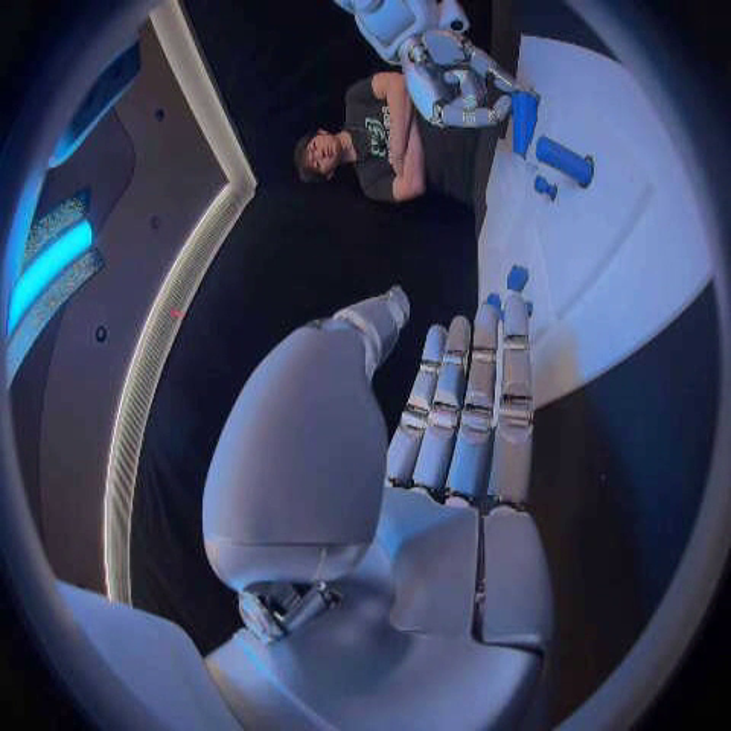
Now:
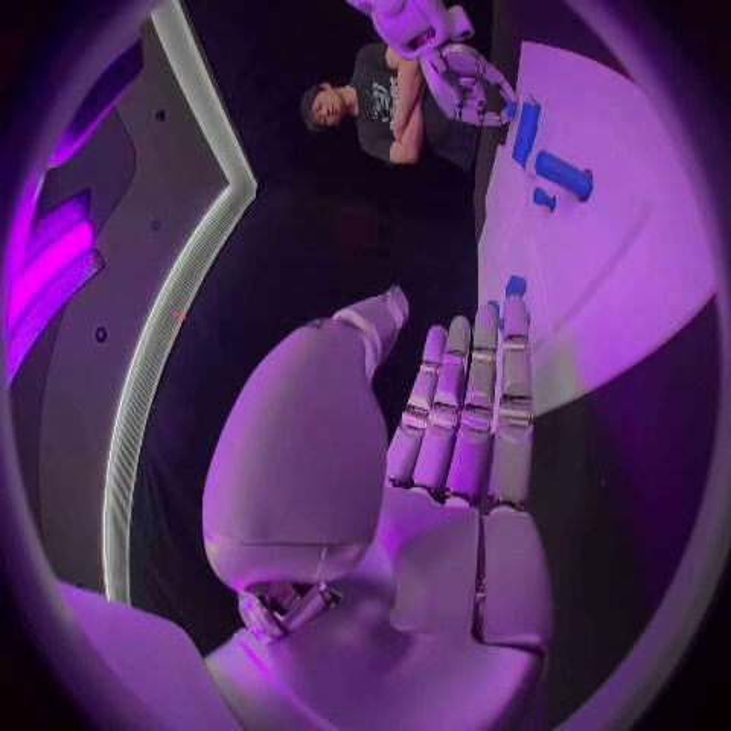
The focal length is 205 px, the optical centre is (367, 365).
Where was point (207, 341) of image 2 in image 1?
[207, 340]
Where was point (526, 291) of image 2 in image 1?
[528, 280]
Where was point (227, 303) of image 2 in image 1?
[227, 302]
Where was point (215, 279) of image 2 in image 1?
[215, 278]
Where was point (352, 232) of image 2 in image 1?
[352, 229]
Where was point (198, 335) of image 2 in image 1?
[198, 334]
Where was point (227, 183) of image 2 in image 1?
[227, 182]
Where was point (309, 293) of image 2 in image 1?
[309, 291]
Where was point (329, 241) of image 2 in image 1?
[329, 239]
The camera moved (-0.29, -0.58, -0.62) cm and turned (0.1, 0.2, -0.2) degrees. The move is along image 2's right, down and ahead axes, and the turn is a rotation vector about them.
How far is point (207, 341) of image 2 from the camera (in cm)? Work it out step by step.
Same point in image 1: (207, 340)
Lens distortion: too large to triangulate
Estimated depth ≈ 108.5 cm
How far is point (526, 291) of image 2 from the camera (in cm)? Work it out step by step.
Same point in image 1: (528, 280)
Lens distortion: too large to triangulate
Estimated depth ≈ 16.8 cm
